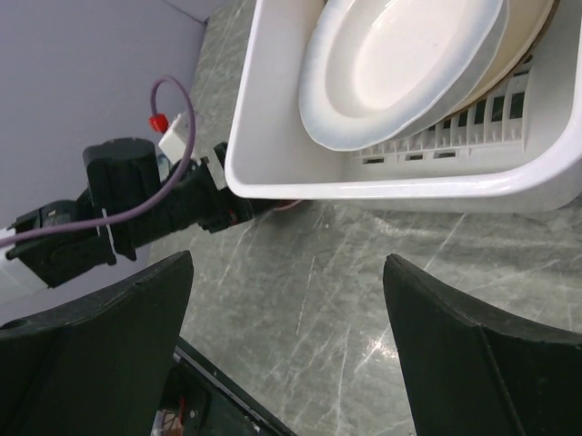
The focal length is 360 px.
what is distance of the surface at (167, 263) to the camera 125 millimetres.
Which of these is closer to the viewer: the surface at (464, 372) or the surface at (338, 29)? The surface at (464, 372).
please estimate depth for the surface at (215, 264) 622 millimetres.
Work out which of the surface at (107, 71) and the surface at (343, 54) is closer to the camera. The surface at (343, 54).
